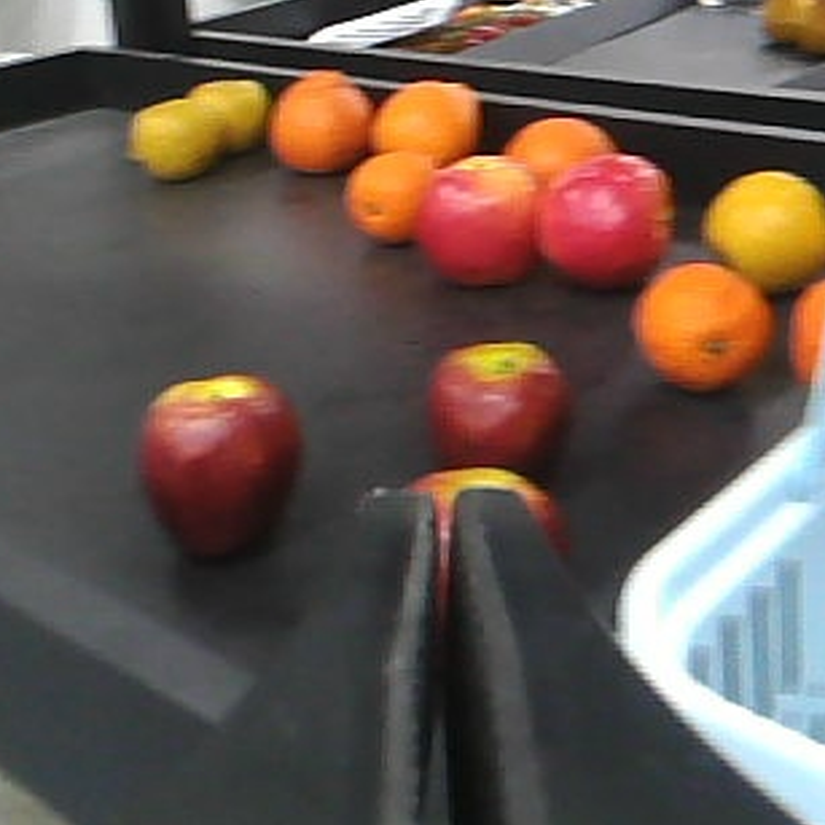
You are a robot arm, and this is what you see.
1. I'd like to know the width of the dark red apple at pixel (221, 439). Answer in centimetres. Number only.
7.4
2. distance from camera to the dark red apple at pixel (221, 439) in centimetres? Number only.
60.5
